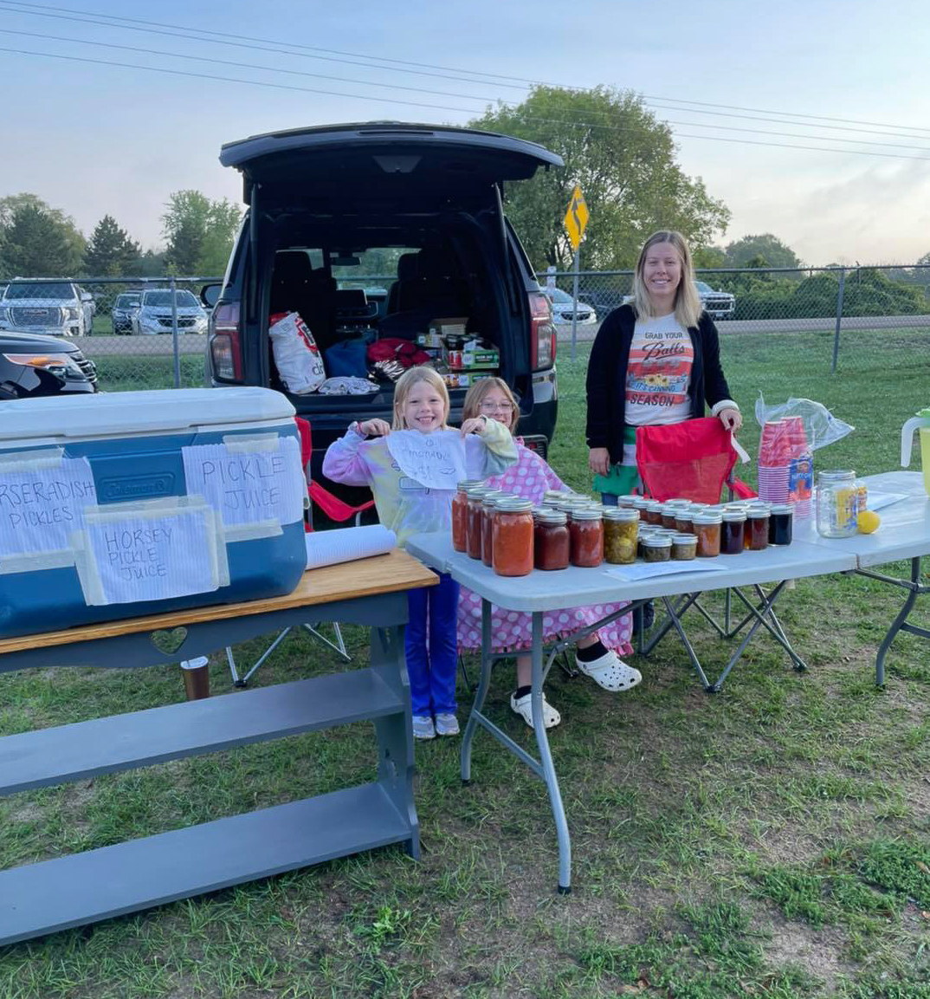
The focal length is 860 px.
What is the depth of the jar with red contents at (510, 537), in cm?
206.4
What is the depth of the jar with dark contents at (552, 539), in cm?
210.9
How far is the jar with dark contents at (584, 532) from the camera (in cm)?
214.1
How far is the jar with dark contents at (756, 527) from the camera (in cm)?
230.9
